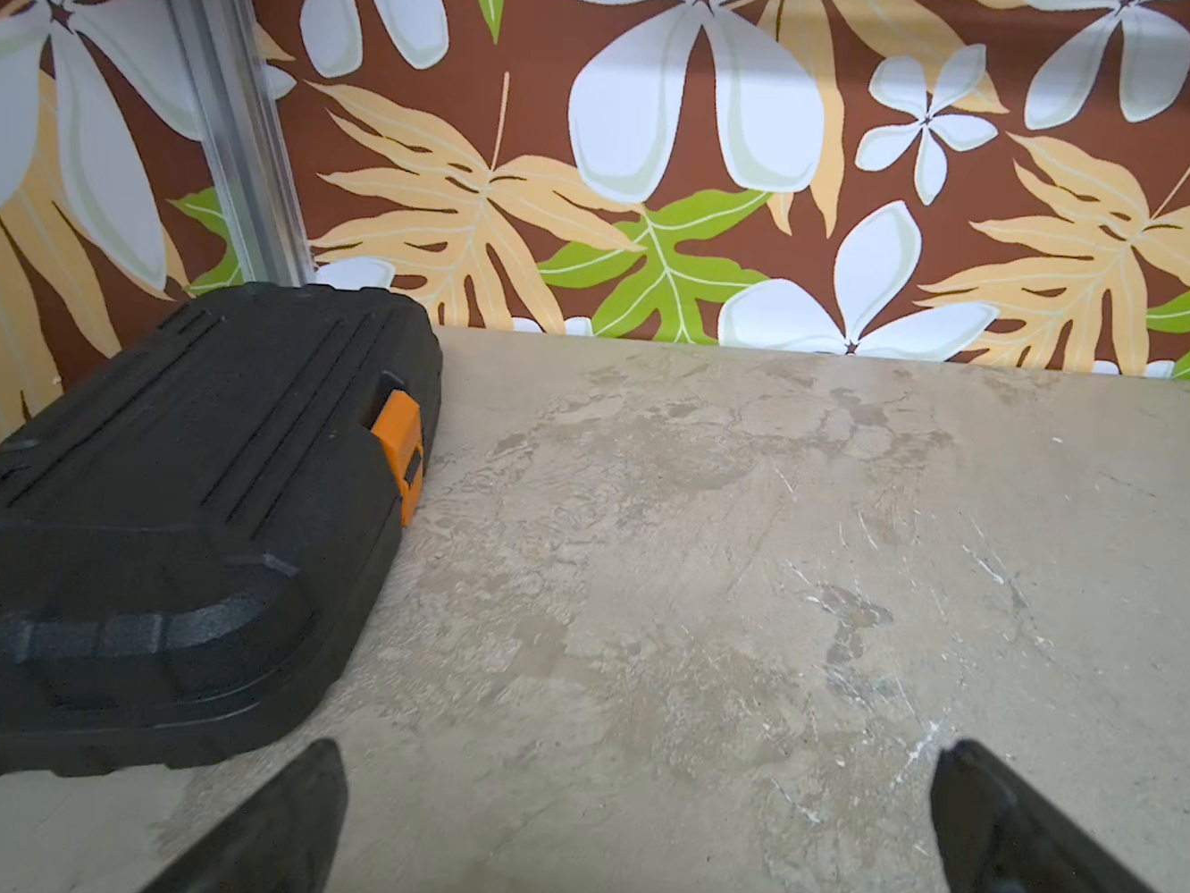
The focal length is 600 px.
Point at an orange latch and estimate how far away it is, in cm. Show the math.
Position in the image: (398, 426)
Endpoints: (392, 390), (409, 524)
Size in pixels = √((409 − 392)² + (524 − 390)²) = 135 px
Physical size ≈ 6.1 cm
Depth = focal length × physical size ÷ size in pixels = 600 × 6.1 ÷ 135 = 27.1 cm
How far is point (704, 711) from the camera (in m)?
0.233
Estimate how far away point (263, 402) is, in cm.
25.8
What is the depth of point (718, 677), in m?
0.245
